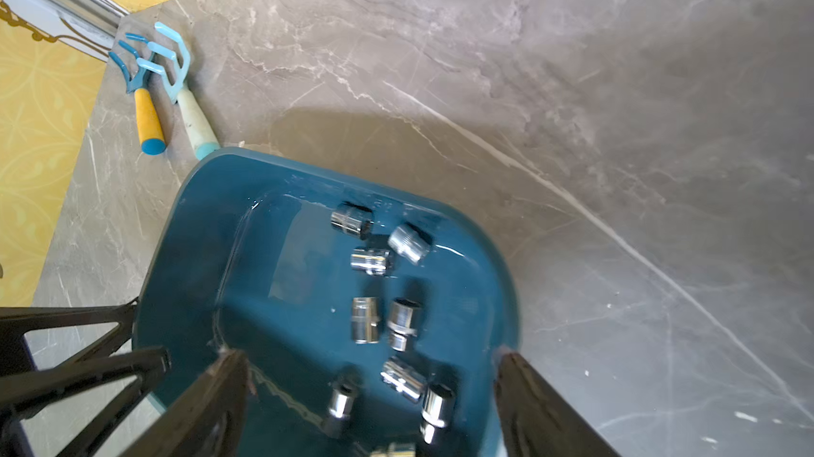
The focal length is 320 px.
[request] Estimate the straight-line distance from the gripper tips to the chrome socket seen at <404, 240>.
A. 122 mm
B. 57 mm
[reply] A
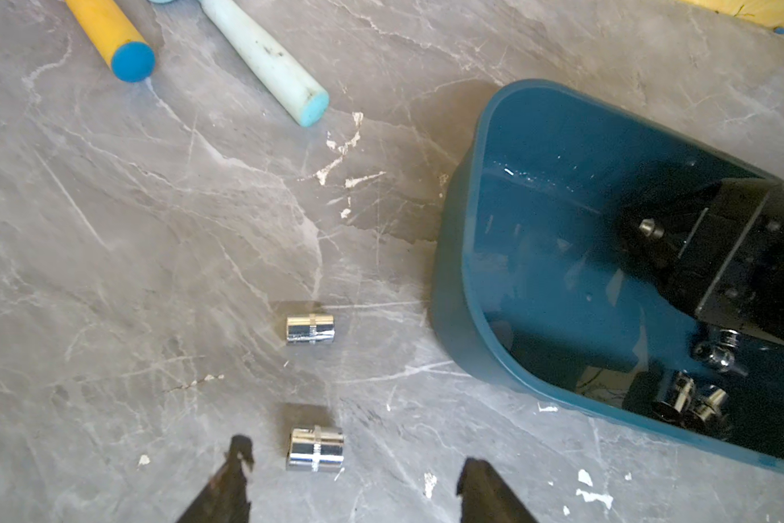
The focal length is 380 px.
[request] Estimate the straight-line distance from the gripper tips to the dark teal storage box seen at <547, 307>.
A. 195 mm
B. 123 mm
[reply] A
